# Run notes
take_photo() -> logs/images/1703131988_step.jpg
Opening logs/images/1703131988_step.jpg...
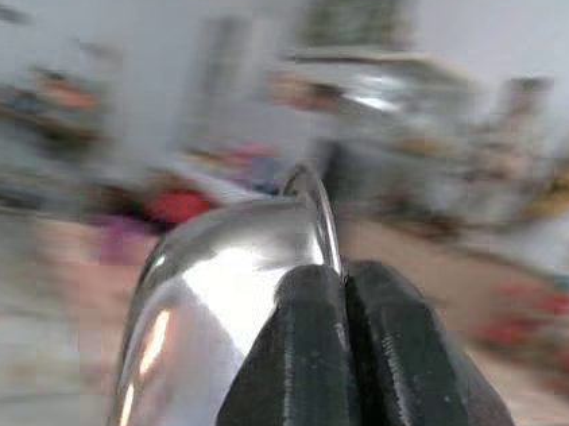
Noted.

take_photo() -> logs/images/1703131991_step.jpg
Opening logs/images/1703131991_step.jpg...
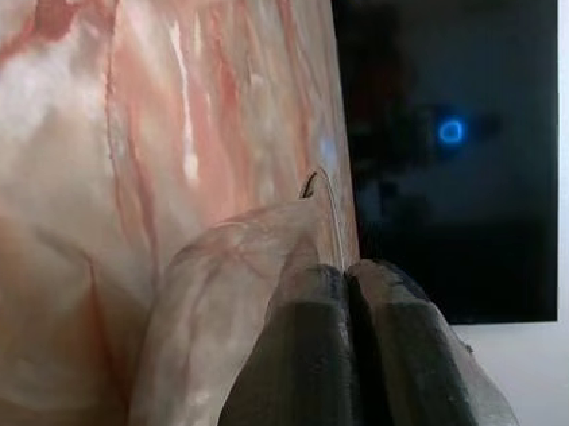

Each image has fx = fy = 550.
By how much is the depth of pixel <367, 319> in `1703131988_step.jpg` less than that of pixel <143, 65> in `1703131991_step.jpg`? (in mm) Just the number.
123
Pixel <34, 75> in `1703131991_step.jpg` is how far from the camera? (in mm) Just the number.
132
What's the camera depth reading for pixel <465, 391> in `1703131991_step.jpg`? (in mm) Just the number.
60
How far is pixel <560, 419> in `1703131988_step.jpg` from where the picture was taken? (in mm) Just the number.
892
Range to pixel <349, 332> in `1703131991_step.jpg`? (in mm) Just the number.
72
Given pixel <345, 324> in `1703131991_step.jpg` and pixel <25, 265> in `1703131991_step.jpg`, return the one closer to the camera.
pixel <345, 324> in `1703131991_step.jpg`
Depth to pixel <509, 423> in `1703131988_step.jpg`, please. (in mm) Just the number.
60
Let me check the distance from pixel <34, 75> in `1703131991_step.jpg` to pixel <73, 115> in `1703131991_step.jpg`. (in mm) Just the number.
16
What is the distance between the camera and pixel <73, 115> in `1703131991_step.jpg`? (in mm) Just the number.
146
